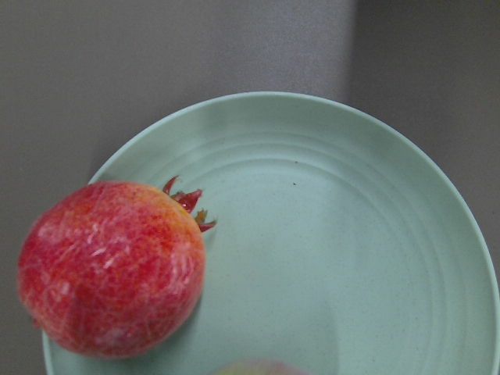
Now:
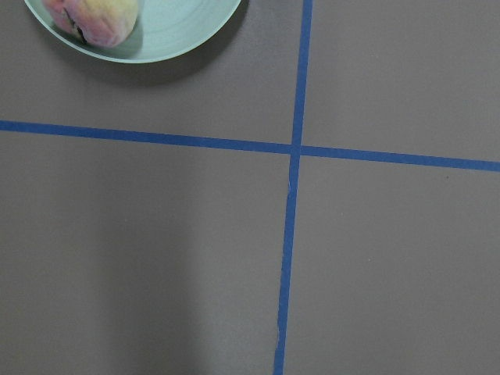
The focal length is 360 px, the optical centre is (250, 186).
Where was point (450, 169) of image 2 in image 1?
out of view
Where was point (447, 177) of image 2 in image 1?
out of view
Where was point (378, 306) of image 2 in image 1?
out of view
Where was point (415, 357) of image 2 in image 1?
out of view
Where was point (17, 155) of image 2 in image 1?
out of view
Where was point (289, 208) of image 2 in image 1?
out of view
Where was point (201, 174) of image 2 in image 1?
out of view
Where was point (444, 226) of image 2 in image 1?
out of view
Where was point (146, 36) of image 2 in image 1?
out of view
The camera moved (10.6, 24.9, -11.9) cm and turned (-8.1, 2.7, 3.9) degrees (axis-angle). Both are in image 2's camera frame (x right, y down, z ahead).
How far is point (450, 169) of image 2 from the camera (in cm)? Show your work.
In image 1: out of view, so can't triangulate
Depth by eye ≈ 38.8 cm
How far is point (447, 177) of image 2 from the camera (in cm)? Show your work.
In image 1: out of view, so can't triangulate
Depth by eye ≈ 38.8 cm
